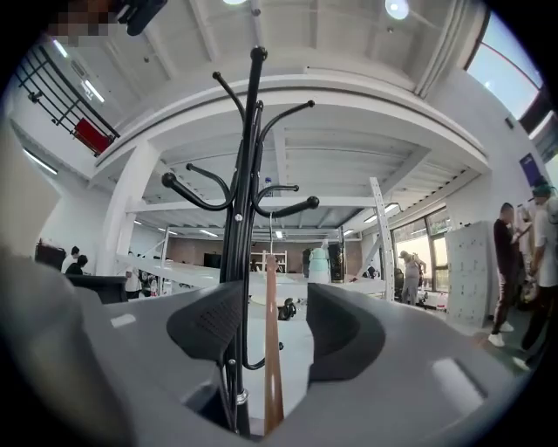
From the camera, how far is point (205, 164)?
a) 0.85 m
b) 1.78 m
b) 1.78 m
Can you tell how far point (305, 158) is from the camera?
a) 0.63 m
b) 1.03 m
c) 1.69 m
c) 1.69 m
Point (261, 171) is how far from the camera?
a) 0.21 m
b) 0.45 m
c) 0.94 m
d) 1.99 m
d) 1.99 m
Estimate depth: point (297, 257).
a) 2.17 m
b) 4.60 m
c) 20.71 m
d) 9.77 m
b) 4.60 m
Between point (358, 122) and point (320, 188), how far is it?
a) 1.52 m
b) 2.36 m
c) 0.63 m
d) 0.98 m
a) 1.52 m
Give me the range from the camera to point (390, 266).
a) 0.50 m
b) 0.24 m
a) 0.50 m
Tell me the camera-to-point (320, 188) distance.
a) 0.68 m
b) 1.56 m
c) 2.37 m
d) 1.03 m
c) 2.37 m
